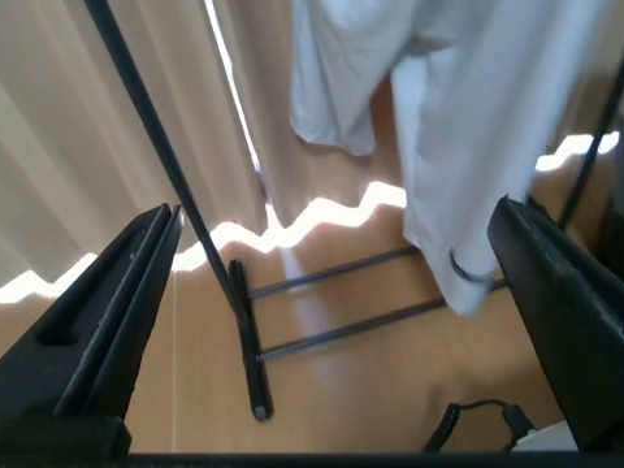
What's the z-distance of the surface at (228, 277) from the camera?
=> 75.5 cm
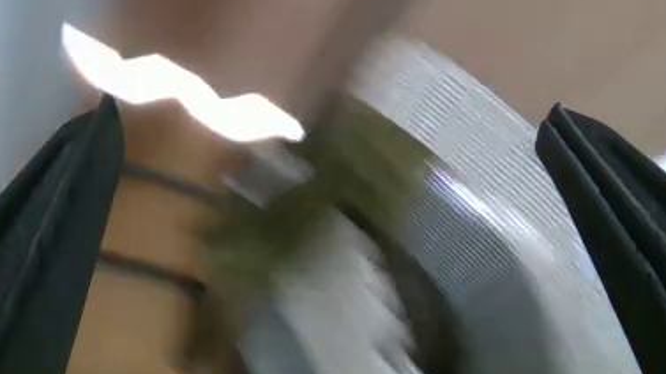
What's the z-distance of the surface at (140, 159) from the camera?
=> 84.7 cm
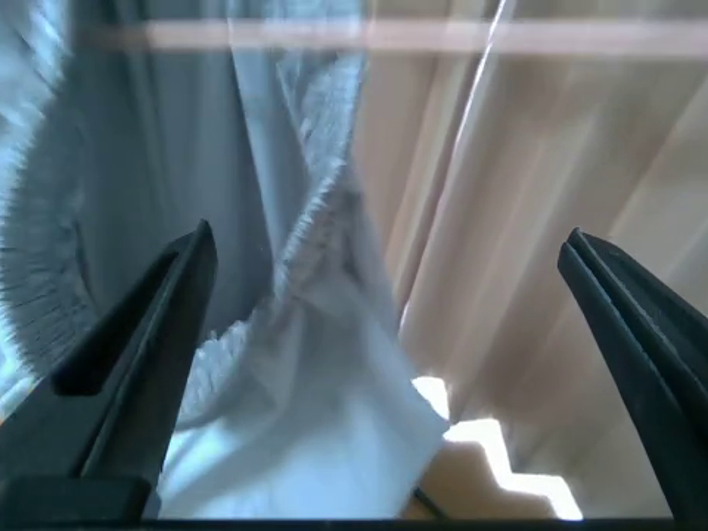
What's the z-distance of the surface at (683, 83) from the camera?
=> 52.3 cm
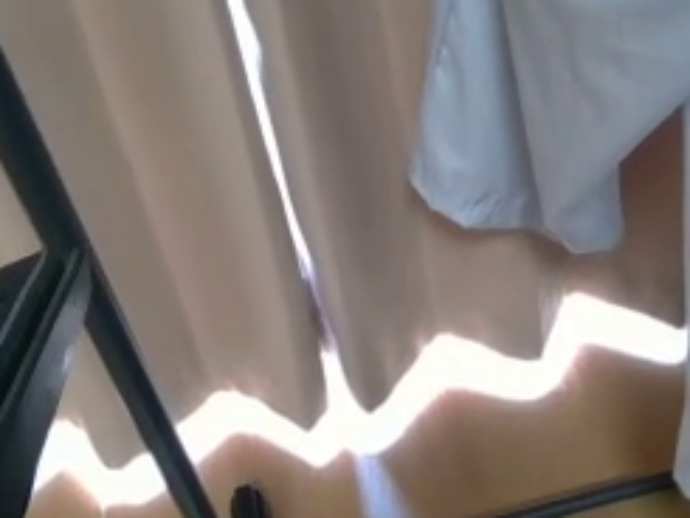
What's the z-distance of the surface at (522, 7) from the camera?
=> 48.2 cm
